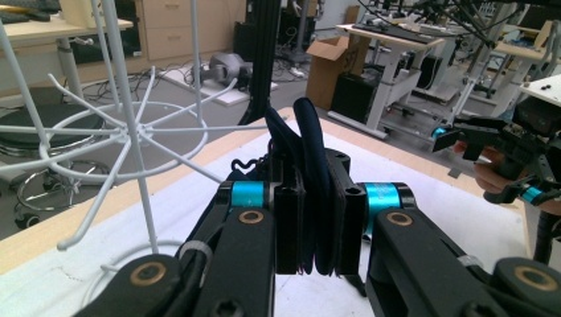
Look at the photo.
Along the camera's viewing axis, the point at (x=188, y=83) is 2.5 metres out.
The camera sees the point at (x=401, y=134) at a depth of 2.3 metres.
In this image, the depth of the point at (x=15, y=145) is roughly 0.9 metres.
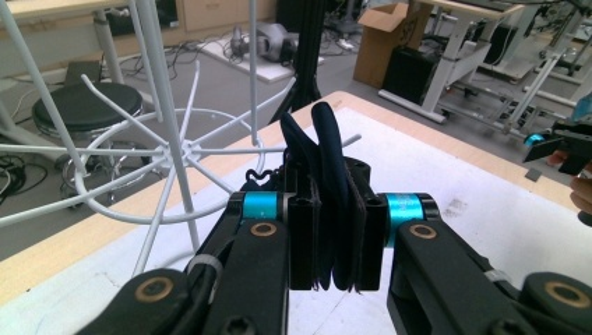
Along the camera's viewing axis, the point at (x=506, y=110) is 2.1 metres out.
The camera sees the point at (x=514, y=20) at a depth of 2.7 metres.
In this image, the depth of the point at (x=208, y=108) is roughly 1.9 metres.
